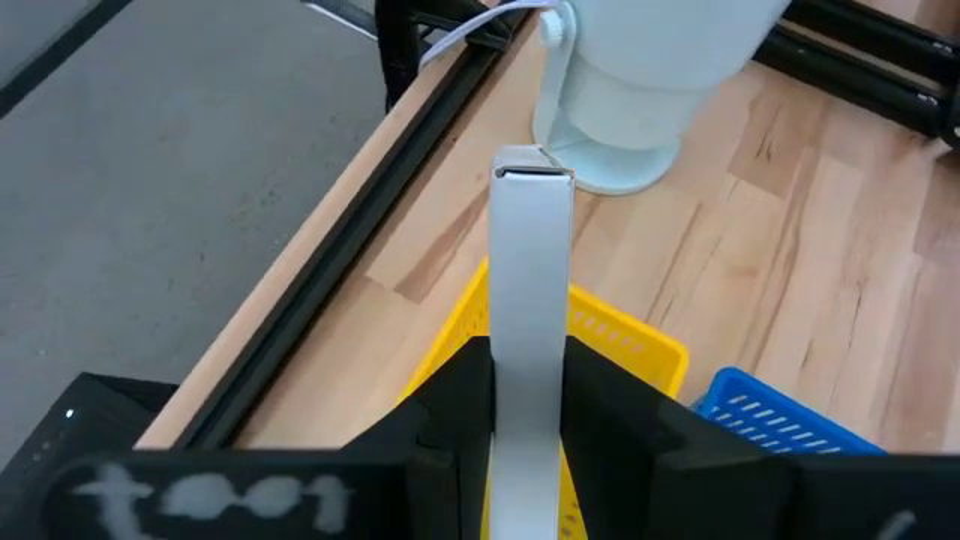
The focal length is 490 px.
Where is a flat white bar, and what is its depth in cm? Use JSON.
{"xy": [531, 285], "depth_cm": 8.8}
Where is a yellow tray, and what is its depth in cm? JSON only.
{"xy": [623, 338], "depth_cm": 24.7}
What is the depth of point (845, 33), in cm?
36.8
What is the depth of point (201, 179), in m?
1.22
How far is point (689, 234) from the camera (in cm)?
31.9
